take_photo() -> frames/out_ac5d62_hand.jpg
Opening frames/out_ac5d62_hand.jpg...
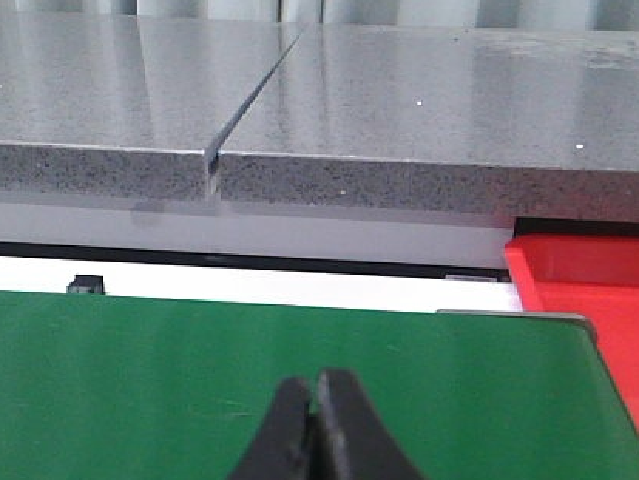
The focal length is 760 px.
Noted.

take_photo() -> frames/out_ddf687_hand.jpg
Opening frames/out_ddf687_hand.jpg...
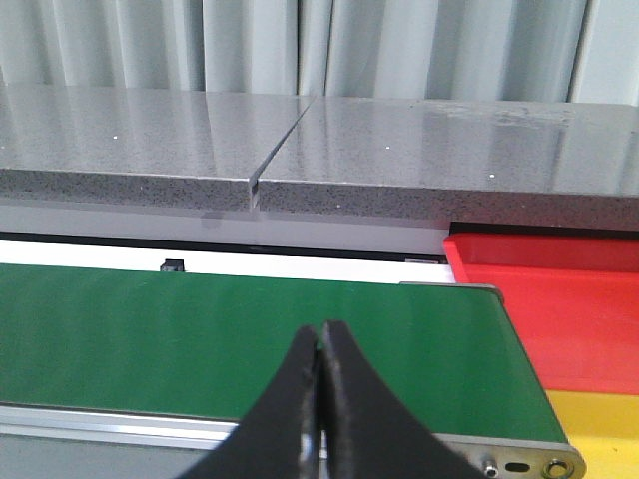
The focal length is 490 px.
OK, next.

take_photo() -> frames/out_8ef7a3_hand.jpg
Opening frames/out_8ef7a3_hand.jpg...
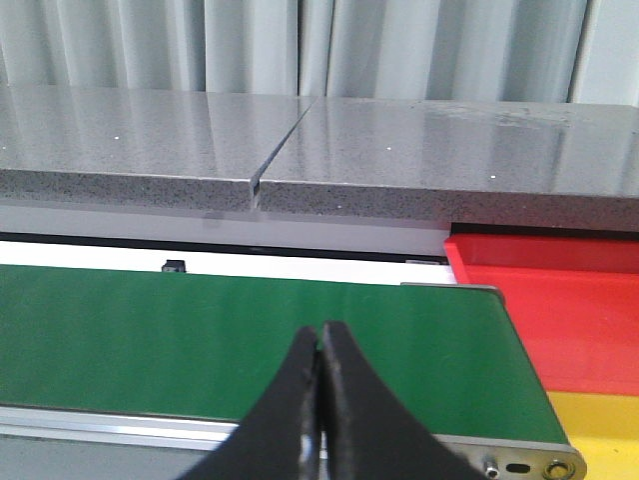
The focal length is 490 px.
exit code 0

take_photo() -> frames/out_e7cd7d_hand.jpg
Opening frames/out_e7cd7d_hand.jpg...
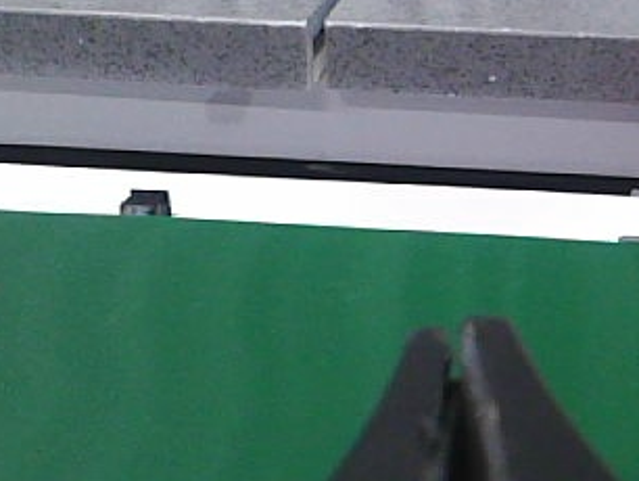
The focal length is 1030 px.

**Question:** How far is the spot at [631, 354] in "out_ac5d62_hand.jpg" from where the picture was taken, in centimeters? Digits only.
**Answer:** 49.2

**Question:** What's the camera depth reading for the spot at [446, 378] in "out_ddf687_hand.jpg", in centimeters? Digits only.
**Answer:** 28.9

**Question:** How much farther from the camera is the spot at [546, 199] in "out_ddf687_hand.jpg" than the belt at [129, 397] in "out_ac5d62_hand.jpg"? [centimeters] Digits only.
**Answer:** 19.3

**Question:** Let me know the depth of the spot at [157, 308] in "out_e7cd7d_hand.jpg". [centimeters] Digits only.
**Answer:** 35.9

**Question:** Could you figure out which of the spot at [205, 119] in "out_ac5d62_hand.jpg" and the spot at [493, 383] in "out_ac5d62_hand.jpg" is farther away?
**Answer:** spot at [205, 119] in "out_ac5d62_hand.jpg"

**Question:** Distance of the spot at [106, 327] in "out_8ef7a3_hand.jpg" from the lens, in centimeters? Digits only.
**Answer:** 33.1

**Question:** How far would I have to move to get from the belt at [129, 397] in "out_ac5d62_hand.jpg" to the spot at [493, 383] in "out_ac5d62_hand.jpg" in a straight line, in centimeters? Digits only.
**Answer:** 15.7

